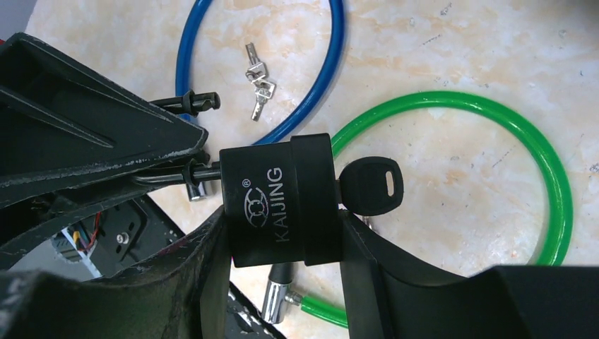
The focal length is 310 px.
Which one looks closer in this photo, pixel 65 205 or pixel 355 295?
pixel 355 295

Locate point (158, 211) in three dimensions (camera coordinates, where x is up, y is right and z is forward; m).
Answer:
(-0.046, -0.162, 0.349)

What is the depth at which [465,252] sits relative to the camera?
0.231 m

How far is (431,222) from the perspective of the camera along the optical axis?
0.240 meters

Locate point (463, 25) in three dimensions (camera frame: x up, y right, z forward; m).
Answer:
(0.112, 0.125, 0.232)

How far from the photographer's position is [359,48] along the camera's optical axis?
0.262 m

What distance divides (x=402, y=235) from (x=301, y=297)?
0.105 metres

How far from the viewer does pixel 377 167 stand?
0.136 metres

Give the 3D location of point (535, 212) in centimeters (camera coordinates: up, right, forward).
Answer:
(-2.9, 16.7, 21.4)

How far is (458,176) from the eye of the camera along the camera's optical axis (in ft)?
0.765

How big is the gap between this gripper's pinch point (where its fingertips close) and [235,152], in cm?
4.3

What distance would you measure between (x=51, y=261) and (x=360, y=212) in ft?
1.555

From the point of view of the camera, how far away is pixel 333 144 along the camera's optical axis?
10.24 inches

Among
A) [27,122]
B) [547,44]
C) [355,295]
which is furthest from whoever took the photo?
[547,44]

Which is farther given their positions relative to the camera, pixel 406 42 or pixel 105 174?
pixel 406 42

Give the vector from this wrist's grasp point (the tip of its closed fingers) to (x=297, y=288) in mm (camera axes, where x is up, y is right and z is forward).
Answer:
(-88, 1, 133)

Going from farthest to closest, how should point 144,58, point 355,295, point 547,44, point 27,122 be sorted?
point 144,58
point 547,44
point 27,122
point 355,295

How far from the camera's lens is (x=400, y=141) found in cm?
24.9

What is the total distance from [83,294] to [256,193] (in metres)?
0.087

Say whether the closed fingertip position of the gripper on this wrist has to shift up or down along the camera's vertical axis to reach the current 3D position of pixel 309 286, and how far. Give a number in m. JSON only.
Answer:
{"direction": "down", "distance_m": 0.084}

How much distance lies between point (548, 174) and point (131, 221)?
39.7 centimetres

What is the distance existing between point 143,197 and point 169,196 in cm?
4.1

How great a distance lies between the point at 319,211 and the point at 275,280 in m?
0.168

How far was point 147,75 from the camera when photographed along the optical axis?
35.5 centimetres

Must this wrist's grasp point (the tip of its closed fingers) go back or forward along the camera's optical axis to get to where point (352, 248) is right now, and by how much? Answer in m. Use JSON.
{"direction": "back", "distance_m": 0.046}

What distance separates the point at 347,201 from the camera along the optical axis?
13.4 cm

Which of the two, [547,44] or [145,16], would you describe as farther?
[145,16]
